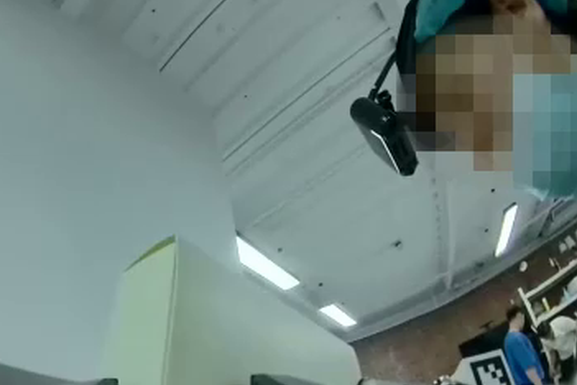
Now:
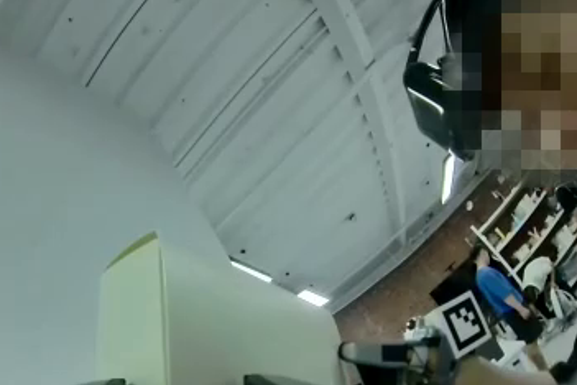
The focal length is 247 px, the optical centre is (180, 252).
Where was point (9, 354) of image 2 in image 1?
[59, 234]
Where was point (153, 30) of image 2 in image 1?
[226, 28]
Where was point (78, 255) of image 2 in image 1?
[114, 198]
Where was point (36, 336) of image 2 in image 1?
[77, 231]
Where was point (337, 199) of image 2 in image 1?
[386, 223]
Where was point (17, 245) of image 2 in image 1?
[78, 183]
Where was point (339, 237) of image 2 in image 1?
[381, 262]
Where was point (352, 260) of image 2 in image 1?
[391, 290]
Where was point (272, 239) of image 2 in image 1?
[310, 245]
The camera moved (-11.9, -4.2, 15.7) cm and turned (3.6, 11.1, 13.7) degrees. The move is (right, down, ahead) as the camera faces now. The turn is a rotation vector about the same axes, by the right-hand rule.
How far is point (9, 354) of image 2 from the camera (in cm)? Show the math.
Match in image 1: (59, 234)
Lens distortion: too large to triangulate
Depth by eye: about 18.8 cm
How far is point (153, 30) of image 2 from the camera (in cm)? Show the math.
Match in image 1: (226, 28)
Lens distortion: too large to triangulate
Depth by eye: about 101.0 cm
